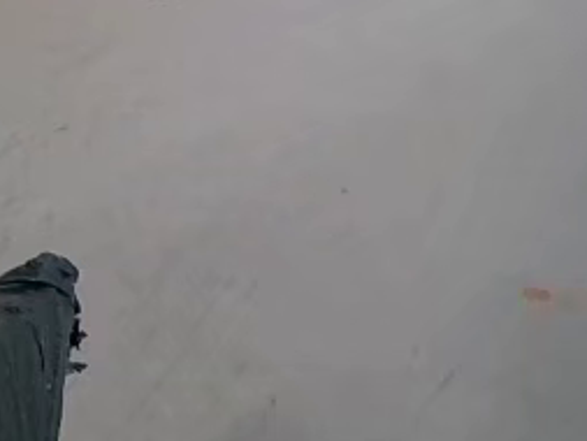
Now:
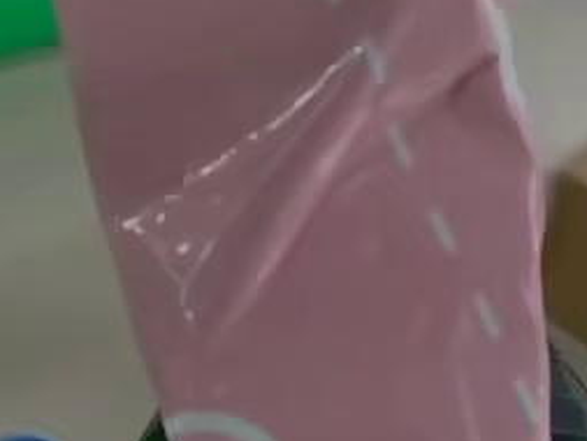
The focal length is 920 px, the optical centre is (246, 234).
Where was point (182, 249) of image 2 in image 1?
moved
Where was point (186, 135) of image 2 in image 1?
moved
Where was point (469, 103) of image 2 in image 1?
moved
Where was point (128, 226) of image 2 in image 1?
moved
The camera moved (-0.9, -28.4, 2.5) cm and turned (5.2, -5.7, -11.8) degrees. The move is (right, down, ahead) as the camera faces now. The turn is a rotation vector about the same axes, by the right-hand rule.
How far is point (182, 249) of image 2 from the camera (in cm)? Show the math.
Same point in image 1: it moved, so can't triangulate
Depth by eye ≈ 5.7 cm
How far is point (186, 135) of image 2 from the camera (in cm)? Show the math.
Same point in image 1: it moved, so can't triangulate
Depth by eye ≈ 5.7 cm
